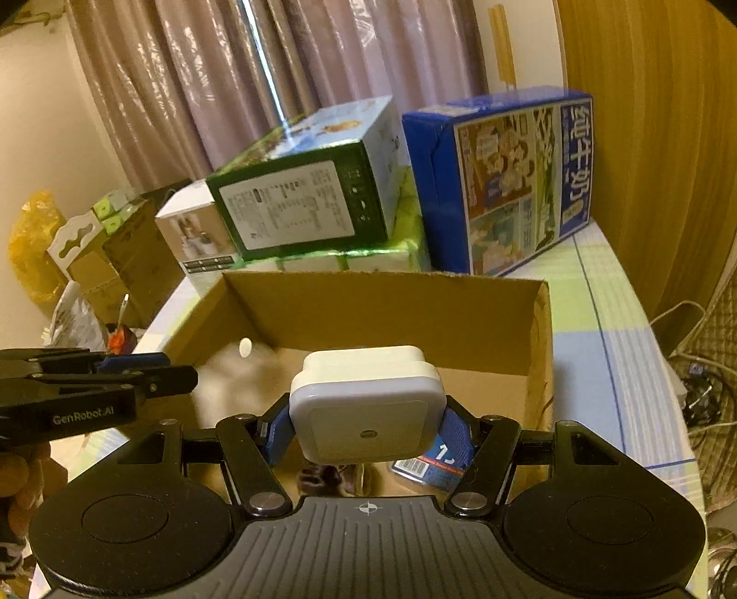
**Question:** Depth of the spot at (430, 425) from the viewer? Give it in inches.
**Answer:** 4.7 in.

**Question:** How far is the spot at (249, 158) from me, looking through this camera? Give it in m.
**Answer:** 0.365 m.

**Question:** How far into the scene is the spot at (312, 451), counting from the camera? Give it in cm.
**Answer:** 12.4 cm.

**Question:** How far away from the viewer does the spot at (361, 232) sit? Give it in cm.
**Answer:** 38.4 cm.

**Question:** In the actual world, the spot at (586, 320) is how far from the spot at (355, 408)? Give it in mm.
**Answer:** 370 mm.

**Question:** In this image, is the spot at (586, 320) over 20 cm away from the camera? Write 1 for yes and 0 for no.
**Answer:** 1

